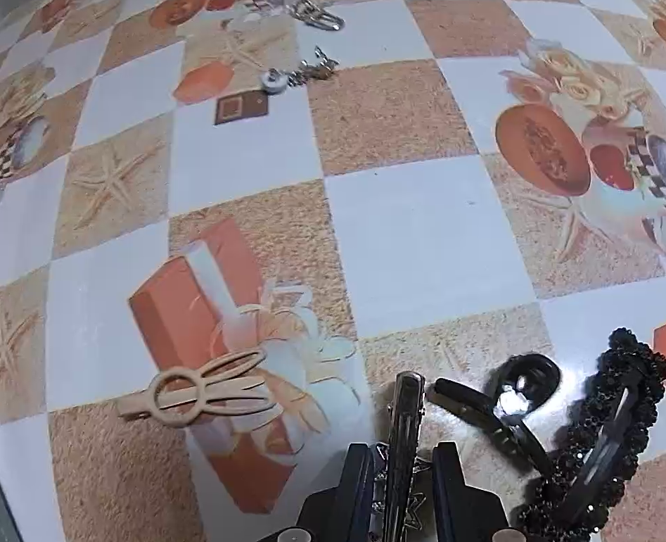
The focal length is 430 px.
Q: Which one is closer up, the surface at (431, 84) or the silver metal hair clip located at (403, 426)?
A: the silver metal hair clip located at (403, 426)
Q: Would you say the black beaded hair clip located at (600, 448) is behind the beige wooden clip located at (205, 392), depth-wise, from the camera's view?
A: no
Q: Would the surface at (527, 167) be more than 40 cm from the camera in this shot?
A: no
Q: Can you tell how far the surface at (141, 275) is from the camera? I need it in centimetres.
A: 15.9 cm
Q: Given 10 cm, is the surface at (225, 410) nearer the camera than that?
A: no
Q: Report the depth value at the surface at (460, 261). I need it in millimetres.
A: 149 mm
